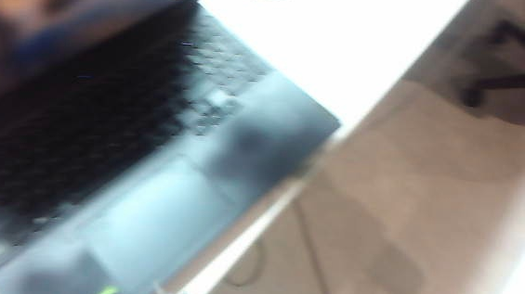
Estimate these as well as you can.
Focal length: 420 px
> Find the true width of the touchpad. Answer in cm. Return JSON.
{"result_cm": 8.5}
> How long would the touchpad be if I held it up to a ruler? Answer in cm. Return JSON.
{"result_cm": 12.0}
